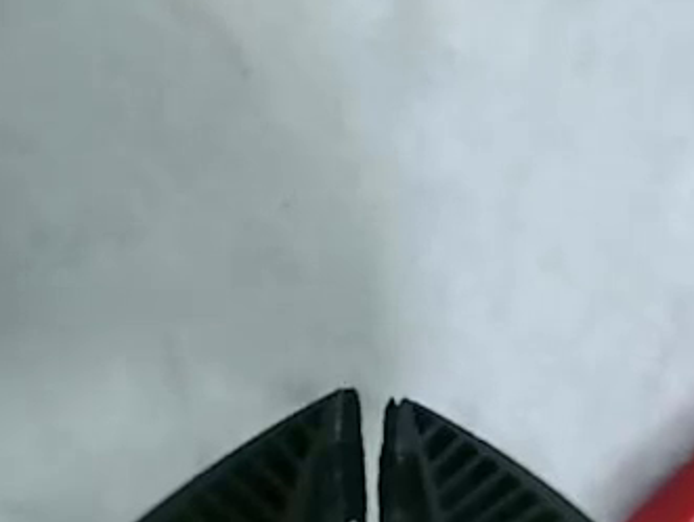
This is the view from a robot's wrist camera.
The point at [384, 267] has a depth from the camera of 12 cm.
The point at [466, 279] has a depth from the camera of 12 cm.
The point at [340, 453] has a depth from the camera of 12 cm.
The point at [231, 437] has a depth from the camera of 13 cm.
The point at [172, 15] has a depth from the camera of 12 cm.
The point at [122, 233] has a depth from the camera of 13 cm.
